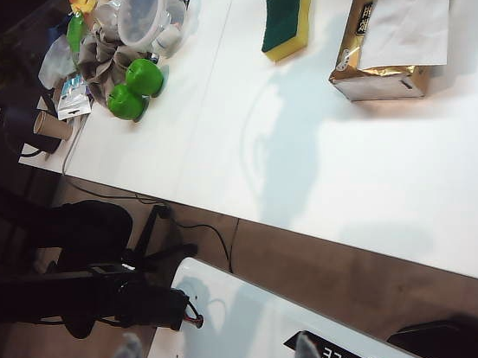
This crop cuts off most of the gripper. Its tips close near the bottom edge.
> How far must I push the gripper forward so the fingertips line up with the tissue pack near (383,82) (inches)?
14.4 inches
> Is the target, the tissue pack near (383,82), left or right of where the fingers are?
right
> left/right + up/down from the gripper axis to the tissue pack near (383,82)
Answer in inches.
right by 5.4 inches, then down by 1.7 inches
